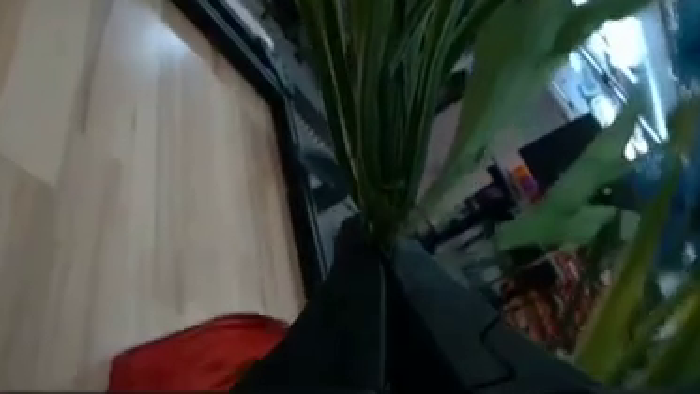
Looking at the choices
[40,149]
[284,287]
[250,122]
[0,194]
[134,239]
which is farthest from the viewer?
[250,122]

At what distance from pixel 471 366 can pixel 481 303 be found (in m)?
0.02

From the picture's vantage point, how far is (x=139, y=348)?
0.930 ft

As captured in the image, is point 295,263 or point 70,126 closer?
point 70,126

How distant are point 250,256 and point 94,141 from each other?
0.16 meters

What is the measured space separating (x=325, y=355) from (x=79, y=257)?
263 millimetres

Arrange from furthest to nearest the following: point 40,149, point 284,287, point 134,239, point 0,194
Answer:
point 284,287
point 134,239
point 40,149
point 0,194

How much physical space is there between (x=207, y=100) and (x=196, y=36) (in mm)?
87

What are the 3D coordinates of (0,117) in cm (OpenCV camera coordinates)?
(-17.0, -3.9, 28.8)

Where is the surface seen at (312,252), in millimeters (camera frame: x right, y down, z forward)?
(-35, 49, 553)

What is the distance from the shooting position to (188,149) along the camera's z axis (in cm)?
45.3

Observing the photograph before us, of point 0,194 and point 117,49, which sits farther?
point 117,49

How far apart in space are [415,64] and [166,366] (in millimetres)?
210

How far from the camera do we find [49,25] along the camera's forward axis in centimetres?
36.0

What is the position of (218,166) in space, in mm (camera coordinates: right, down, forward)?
(-106, -25, 489)

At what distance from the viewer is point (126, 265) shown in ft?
1.06

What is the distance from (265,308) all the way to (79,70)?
0.21 meters

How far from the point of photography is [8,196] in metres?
0.27

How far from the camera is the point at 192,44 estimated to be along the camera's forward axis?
55.6cm

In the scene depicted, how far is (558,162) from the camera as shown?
3160mm

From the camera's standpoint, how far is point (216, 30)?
1.989 ft

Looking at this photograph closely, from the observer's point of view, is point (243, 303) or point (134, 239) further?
point (243, 303)

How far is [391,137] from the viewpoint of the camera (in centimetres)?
10.3
